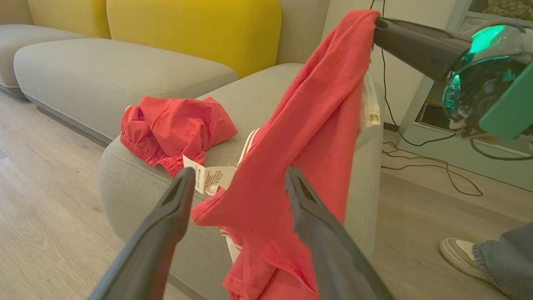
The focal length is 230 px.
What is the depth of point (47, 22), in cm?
185.9
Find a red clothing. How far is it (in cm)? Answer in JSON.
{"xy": [172, 127], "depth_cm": 38.0}
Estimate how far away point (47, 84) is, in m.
1.025
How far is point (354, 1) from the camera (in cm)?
114.7
